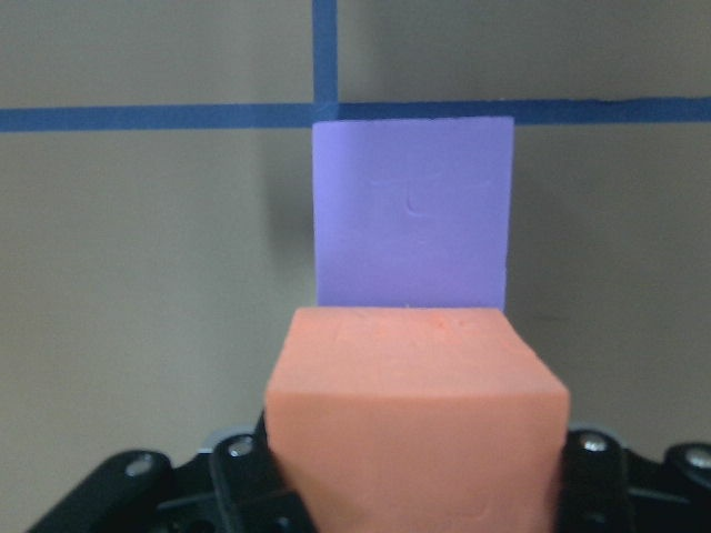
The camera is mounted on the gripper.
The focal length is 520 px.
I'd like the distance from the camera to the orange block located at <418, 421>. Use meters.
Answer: 0.107 m.
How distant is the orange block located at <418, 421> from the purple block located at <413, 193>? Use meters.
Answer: 0.066 m.
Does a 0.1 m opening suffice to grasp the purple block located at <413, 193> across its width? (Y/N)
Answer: Y.
